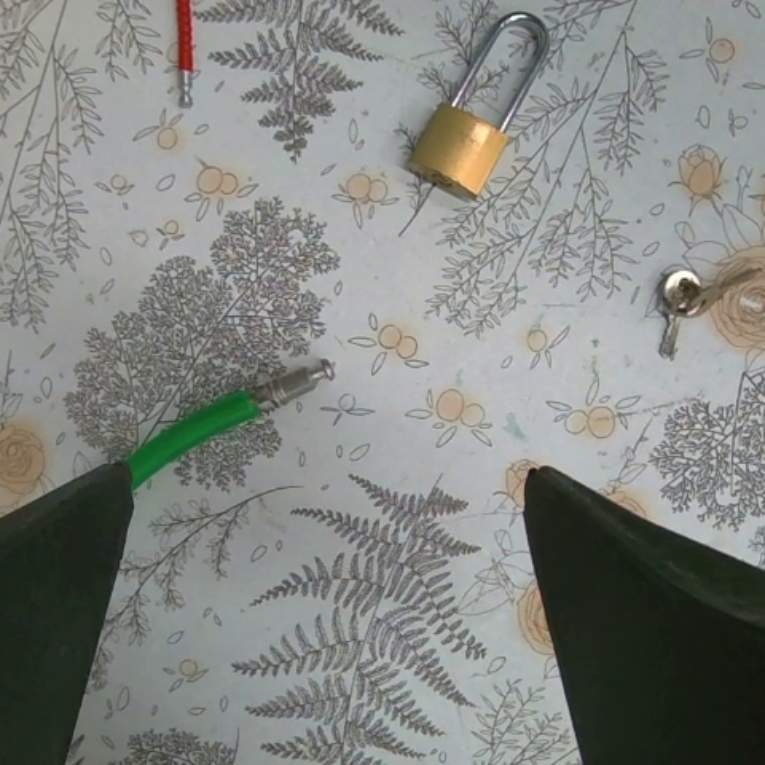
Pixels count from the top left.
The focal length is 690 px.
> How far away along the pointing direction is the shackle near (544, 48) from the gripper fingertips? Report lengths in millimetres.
190mm more.
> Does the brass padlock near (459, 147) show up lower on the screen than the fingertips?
Nope.
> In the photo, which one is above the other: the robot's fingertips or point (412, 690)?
In the photo, the robot's fingertips are above point (412, 690).
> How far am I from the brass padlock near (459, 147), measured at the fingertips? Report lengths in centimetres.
The gap is 16.0cm.
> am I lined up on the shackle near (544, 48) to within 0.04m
Nope
